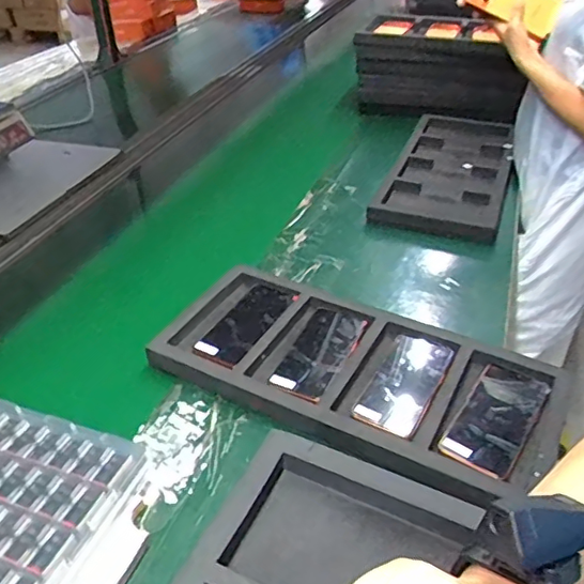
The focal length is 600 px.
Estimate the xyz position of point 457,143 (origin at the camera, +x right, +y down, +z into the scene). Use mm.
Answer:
(369, -331, 1336)

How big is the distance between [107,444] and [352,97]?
1.236 m

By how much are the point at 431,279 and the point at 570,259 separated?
0.404m

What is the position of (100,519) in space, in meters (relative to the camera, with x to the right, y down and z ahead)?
(-0.180, 0.213, 0.560)

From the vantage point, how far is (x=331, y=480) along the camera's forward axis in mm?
470

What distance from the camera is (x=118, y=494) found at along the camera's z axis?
0.582 meters

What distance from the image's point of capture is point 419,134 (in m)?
1.386

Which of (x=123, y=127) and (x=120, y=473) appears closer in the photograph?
(x=120, y=473)

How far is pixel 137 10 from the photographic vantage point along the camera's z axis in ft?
8.648

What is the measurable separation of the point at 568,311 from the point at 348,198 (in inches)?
20.50

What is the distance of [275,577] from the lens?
419 millimetres

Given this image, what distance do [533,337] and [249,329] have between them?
723 millimetres

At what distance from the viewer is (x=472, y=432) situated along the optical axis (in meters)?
0.667

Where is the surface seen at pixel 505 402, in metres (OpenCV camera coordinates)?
(0.249, 0.129, 0.699)

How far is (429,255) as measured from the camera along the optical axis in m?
1.027

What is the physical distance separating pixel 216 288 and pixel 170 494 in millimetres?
341

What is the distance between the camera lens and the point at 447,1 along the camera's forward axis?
1.532 metres

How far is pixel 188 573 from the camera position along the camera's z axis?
1.301 feet

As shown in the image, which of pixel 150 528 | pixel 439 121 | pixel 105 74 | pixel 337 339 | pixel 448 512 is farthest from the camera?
pixel 105 74

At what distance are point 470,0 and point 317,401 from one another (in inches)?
33.39

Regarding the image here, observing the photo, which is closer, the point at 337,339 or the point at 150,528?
the point at 150,528

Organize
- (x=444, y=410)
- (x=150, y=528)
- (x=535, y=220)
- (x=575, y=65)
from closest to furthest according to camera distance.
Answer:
(x=150, y=528), (x=444, y=410), (x=575, y=65), (x=535, y=220)

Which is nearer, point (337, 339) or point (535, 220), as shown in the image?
point (337, 339)
